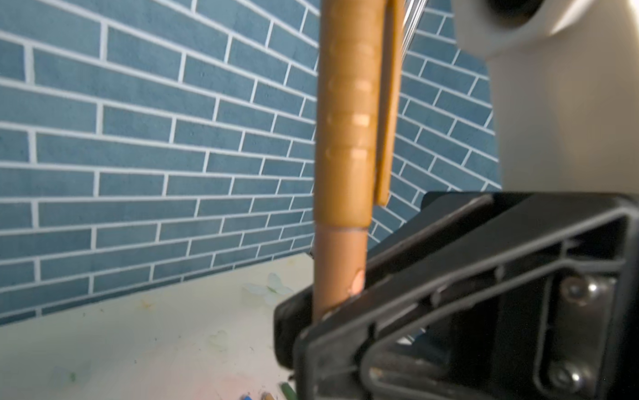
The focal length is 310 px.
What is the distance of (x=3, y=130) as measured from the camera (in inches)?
13.14

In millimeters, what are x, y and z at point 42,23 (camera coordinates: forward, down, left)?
(329, -157, 266)

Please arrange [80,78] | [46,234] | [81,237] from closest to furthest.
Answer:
[80,78] → [46,234] → [81,237]

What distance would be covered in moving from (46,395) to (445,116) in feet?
2.65

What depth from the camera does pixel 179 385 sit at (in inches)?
16.02

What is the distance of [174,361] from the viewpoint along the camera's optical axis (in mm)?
436

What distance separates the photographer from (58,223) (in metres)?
0.41

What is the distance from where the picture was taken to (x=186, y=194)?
20.78 inches

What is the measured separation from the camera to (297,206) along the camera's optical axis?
76.3cm

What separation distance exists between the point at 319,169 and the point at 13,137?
0.42 meters

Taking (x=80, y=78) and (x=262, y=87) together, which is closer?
(x=80, y=78)

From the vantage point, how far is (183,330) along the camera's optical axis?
489 millimetres

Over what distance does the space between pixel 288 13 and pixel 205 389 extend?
54.6cm

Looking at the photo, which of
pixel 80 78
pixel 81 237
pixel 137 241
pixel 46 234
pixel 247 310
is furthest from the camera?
pixel 247 310

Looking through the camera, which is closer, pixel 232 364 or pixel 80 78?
pixel 80 78

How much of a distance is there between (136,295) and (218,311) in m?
0.14

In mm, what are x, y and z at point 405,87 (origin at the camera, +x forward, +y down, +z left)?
(769, -245, -207)

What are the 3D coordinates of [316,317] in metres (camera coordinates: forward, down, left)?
(0.072, 0.027, 0.001)

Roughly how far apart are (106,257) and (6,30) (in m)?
0.28

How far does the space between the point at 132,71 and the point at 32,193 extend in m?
0.18

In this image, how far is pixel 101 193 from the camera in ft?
1.42

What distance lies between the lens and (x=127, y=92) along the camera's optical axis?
40.6 centimetres
